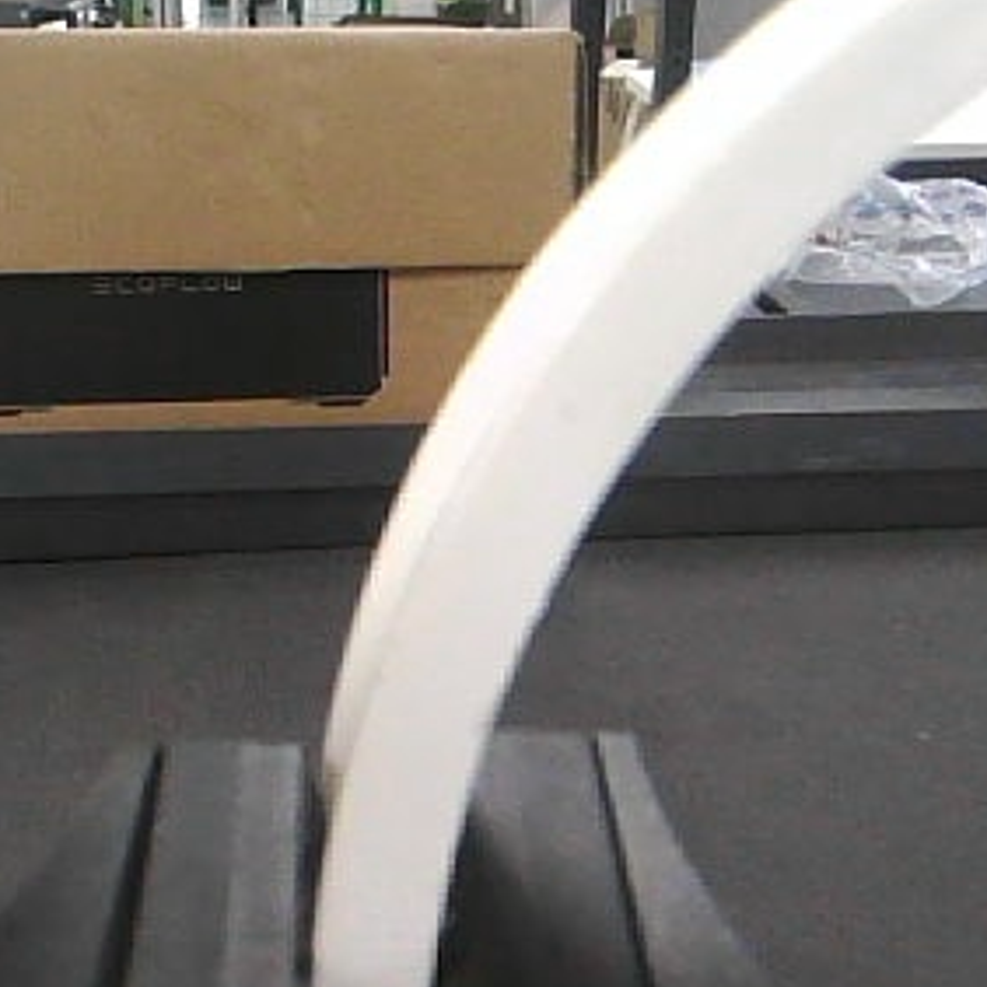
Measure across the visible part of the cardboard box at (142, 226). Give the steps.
True size ≈ 21.4 cm
Endpoints: (141, 29), (145, 428)
Size in the image = √((145 − 141)² + (428 − 29)²) = 399 px
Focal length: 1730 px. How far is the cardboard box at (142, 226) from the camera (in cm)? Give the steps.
Distance from the camera = focal length × true size ÷ size in the image = 1730 × 21.4 ÷ 399 = 92.8 cm
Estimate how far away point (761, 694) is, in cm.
82.4
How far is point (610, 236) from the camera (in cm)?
8.4
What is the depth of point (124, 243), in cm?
91.2
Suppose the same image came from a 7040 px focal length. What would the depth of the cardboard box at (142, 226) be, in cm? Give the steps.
Distance from the camera = focal length × true size ÷ size in the image = 7040 × 21.4 ÷ 399 = 377.6 cm
